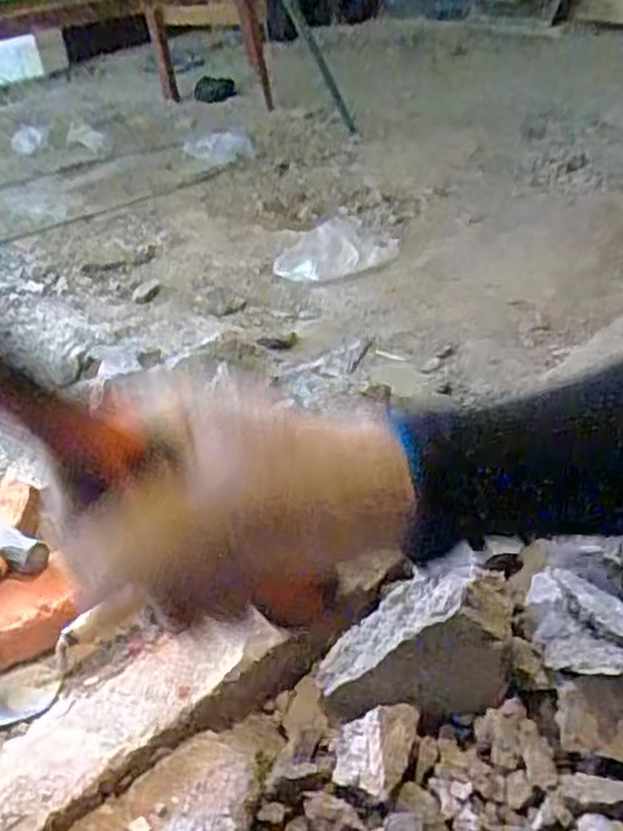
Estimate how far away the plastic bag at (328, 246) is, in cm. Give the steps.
Opposite edges: (275, 274), (395, 238)
Real span ≈ 28.5 cm
Apparent span = √((395 − 275)² + (274 − 238)²) = 125 px
Focal length ≈ 780 px
Distance from the camera = focal length × real span ÷ apparent span = 780 × 28.5 ÷ 125 = 177.8 cm
